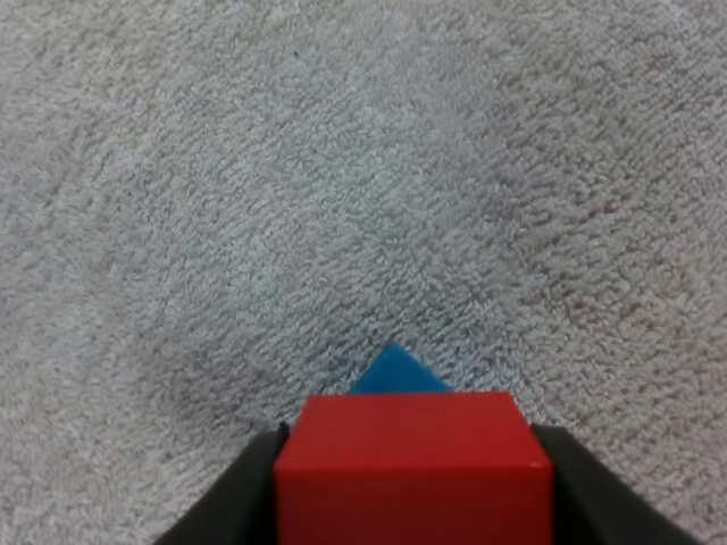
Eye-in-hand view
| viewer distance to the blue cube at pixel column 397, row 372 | 6.1 in |
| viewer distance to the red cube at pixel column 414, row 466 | 3.7 in |
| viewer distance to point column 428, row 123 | 7.7 in |
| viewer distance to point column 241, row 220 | 7.7 in |
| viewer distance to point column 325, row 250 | 7.6 in |
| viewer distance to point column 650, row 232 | 7.6 in |
